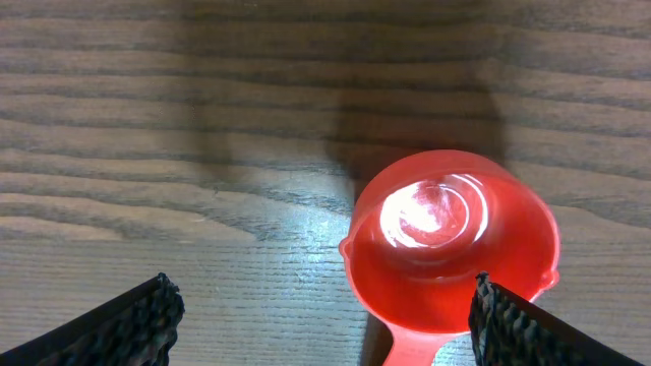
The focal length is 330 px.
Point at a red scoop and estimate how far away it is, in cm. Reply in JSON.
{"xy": [448, 239], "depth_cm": 12.9}
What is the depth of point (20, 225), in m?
0.15
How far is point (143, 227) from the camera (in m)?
0.14
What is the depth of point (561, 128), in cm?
11.8
